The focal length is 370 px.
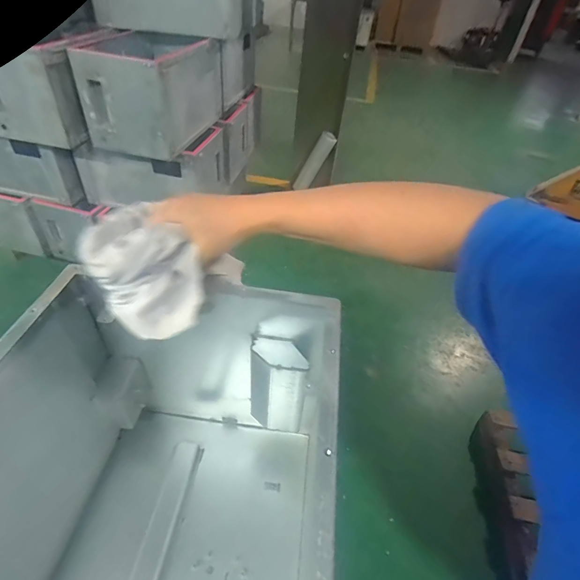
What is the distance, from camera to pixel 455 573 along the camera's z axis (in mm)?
1154

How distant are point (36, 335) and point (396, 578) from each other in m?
1.263

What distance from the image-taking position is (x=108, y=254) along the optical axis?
327mm

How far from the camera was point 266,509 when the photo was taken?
517mm

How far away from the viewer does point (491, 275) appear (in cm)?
24.7

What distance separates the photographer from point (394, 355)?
5.344ft

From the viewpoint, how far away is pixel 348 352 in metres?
1.662

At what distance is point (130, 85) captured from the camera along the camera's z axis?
1197 millimetres

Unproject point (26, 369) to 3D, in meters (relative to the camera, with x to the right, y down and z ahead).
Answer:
(-0.258, 0.078, 0.360)

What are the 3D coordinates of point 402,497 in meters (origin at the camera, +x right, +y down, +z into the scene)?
(0.382, 0.706, 1.254)

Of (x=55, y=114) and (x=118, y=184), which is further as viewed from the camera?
(x=118, y=184)

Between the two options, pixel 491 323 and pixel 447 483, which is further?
pixel 447 483

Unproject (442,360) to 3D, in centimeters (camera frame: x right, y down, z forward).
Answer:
(63.8, 29.6, 154.7)

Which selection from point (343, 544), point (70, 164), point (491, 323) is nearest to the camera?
point (491, 323)

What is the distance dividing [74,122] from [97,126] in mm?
84

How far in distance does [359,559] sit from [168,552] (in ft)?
2.931

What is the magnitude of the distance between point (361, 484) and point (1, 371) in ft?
3.912

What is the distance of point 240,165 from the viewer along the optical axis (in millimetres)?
1913

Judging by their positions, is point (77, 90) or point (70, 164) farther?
point (70, 164)

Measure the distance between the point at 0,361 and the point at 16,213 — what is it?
1.711 m

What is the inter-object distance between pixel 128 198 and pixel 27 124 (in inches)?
16.03

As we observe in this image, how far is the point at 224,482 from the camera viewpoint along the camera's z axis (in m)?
0.540

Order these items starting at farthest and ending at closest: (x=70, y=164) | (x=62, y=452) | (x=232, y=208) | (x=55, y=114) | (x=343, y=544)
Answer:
(x=70, y=164) → (x=55, y=114) → (x=343, y=544) → (x=62, y=452) → (x=232, y=208)
